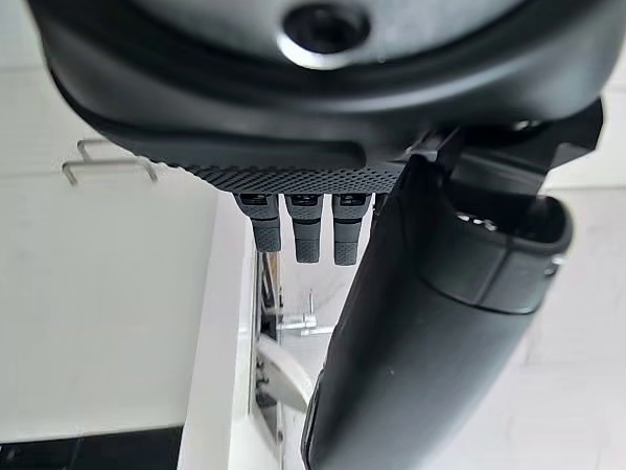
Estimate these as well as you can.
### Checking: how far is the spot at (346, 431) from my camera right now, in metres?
0.082 m.

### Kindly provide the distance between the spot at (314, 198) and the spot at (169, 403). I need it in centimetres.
Somewhere around 25.0 cm.

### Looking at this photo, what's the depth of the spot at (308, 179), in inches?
Roughly 3.7 in.

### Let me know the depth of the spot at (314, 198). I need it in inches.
Approximately 5.8 in.

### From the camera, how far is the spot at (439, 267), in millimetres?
Close to 58 mm.

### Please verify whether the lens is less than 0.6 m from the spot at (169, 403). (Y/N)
Y

